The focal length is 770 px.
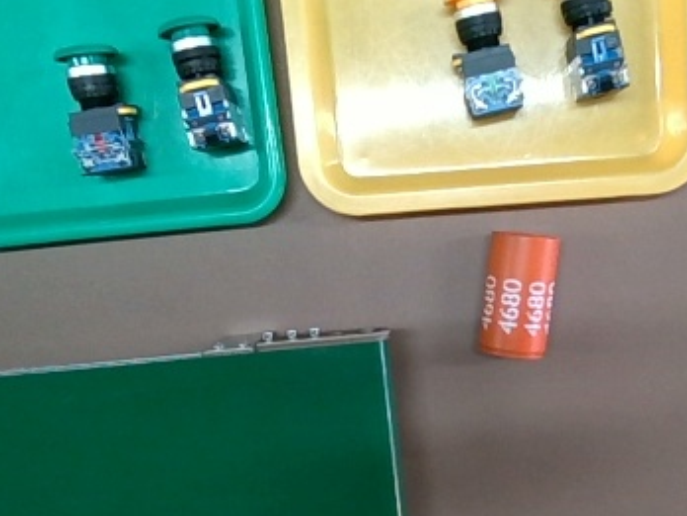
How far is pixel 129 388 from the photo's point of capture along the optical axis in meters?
0.487

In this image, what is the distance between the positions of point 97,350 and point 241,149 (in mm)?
176

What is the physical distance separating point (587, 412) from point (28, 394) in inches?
14.45

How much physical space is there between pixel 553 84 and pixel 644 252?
129 millimetres

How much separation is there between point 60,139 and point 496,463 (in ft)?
1.227

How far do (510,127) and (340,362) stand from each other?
0.195 meters

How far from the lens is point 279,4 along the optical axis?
527 millimetres

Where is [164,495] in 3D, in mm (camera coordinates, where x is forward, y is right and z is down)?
(488, -112, 150)

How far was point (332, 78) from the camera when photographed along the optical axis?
52.8cm

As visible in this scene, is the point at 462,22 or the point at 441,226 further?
the point at 441,226

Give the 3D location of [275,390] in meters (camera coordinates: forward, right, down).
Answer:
(0.476, -0.041, 0.082)

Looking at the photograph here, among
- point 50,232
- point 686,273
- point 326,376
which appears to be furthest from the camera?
point 50,232

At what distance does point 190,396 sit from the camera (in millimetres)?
483

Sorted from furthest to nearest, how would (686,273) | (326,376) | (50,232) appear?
(50,232) > (686,273) > (326,376)

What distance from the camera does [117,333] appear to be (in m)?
0.562

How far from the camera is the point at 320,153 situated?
51.1 cm

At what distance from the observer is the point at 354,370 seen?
470 mm

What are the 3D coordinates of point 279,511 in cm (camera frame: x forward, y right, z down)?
(48.0, -4.1, 16.0)

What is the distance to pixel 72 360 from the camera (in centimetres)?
56.7

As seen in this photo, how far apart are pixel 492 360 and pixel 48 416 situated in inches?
11.39

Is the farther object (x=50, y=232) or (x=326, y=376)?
(x=50, y=232)

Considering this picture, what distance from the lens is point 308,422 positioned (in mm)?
475

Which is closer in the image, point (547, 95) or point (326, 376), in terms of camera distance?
point (326, 376)
